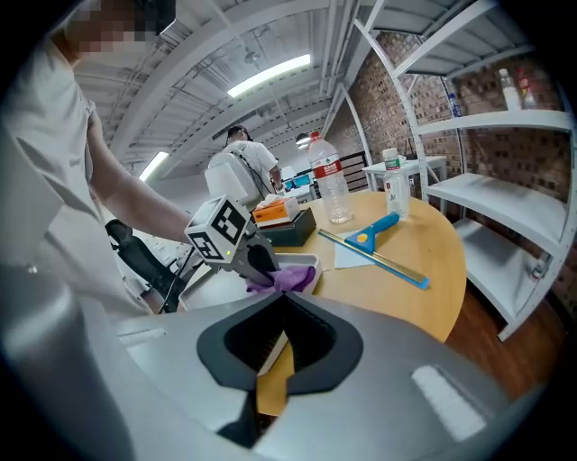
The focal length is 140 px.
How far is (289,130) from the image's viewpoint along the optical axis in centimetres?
454.1

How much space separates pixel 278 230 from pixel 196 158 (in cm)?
497.9

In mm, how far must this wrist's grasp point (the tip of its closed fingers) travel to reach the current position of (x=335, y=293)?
173

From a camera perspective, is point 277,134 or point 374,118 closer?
point 374,118

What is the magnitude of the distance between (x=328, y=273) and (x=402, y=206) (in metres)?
0.286

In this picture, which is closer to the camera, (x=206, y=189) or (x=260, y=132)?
(x=260, y=132)

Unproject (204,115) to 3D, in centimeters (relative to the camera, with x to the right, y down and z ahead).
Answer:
(-177.7, -233.9, 217.1)

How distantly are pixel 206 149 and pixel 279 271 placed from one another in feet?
15.662

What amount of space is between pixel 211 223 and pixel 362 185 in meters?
3.556

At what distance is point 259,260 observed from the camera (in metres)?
0.284

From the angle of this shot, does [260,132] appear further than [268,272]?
Yes

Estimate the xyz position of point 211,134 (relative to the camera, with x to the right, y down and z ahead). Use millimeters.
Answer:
(-1769, -2110, 2593)

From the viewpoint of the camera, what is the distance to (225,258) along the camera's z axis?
0.577ft

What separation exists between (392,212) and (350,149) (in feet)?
13.301

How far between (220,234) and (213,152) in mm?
5151

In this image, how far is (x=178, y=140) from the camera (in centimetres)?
245.3

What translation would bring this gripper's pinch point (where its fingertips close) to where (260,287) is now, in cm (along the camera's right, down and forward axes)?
(-4.8, 7.2, 14.8)

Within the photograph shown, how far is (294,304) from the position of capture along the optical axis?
0.295 ft

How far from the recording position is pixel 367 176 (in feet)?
5.224

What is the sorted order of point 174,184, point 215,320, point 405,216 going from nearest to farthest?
1. point 215,320
2. point 405,216
3. point 174,184

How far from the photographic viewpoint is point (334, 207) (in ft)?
1.562

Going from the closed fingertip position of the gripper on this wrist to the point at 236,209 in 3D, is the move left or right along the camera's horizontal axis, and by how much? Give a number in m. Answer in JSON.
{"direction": "left", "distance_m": 0.073}

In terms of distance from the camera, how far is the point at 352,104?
2.204m

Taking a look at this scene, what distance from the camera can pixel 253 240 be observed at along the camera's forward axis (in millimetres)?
257

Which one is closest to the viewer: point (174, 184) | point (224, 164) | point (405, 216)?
point (405, 216)

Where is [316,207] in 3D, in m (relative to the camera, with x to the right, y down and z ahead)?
(0.166, -0.099, 0.757)

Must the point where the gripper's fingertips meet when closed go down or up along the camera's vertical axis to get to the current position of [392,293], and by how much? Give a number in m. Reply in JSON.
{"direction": "down", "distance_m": 0.060}
